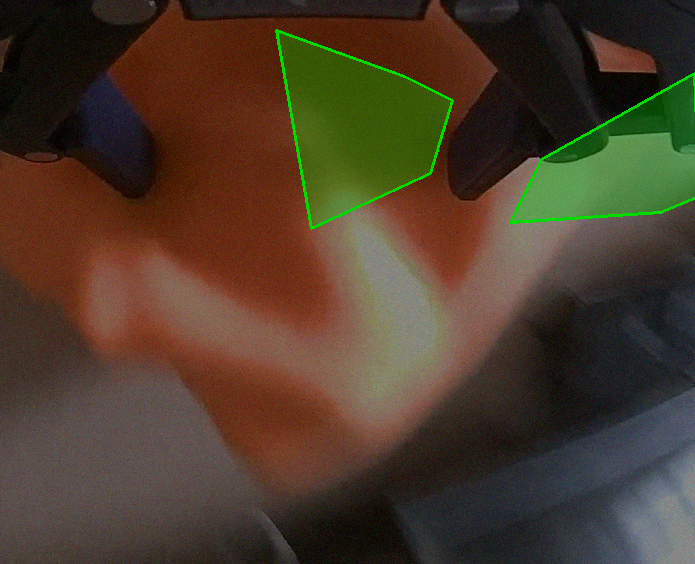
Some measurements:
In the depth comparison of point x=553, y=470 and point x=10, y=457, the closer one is point x=10, y=457.
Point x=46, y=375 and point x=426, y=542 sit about 0.232 metres from each other.
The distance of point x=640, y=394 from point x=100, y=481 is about 0.478 metres.
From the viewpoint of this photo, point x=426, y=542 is 0.337 metres away.
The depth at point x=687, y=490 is 0.449 metres.
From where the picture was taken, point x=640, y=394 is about 0.534 metres away.
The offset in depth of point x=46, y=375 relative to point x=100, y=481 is -0.064 metres.
